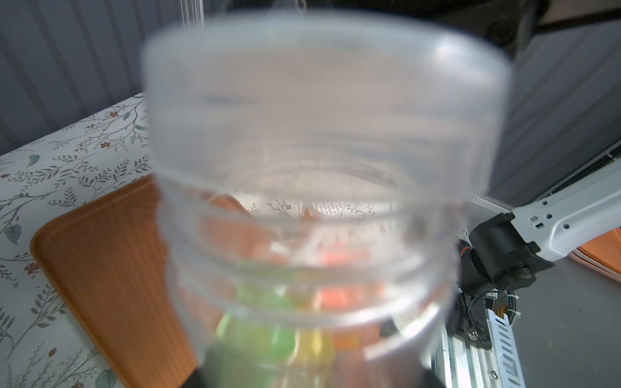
So how far away from us is the surface at (69, 348) in this picture in metres? -> About 0.237 meters.
Check which of the surface at (99, 98) and the surface at (144, 305) is farther from the camera. -> The surface at (99, 98).
Is it the surface at (116, 302) or the surface at (121, 221) that's farther from the camera? -> The surface at (121, 221).
How far off is the surface at (137, 99) from whoever took this picture in metres? -> About 0.508 meters.
Distance, the surface at (137, 99) to the surface at (144, 305) in metres? -> About 0.449 meters.
Distance, the surface at (99, 98) to the surface at (69, 348) in metres? -> About 0.444 meters.
Is the surface at (472, 367) in excess of 0.6 meters from the lens? True or false? -> False.
If I drew a straight line from the surface at (121, 221) to the surface at (116, 302), how long would it be in metres? -> About 0.115 meters.
